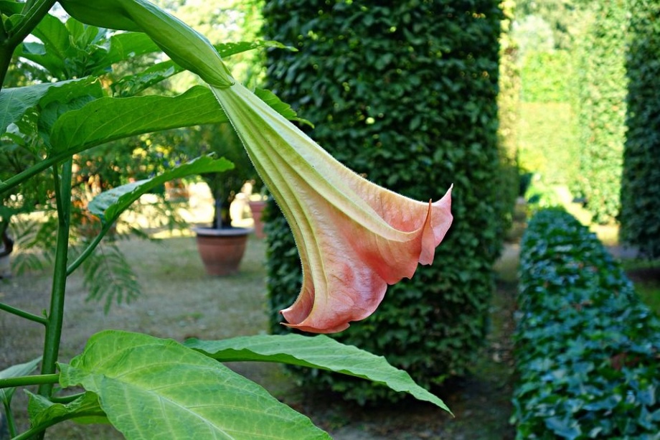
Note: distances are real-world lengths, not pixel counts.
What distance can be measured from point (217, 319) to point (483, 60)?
11.6ft

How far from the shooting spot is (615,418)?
2.00 meters

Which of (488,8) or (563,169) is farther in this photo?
(563,169)

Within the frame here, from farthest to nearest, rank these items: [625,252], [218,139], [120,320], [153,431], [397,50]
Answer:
[625,252] > [218,139] > [120,320] > [397,50] > [153,431]

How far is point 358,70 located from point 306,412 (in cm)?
205

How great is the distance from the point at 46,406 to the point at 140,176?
3.98 m

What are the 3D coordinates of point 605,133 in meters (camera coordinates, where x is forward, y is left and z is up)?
(10.48, -4.52, 1.42)

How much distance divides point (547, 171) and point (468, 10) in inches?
500

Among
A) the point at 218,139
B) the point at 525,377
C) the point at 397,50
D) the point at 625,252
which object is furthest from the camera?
the point at 625,252

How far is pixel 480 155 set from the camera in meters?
3.67

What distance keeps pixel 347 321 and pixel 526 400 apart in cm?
207

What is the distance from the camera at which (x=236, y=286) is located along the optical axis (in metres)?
7.54

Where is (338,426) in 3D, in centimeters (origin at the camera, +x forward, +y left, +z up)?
(372, -5, -120)

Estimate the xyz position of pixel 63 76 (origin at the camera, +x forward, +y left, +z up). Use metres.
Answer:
(0.97, 0.40, 0.22)

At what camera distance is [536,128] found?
16.0 metres

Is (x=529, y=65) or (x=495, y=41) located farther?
(x=529, y=65)

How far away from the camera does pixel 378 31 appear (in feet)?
11.4

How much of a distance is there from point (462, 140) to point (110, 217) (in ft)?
9.33

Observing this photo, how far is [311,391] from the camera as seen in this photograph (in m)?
4.22

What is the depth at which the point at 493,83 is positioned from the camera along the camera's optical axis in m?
3.86

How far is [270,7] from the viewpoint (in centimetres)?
369

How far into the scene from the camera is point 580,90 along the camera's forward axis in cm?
1136

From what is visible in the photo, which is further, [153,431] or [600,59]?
[600,59]
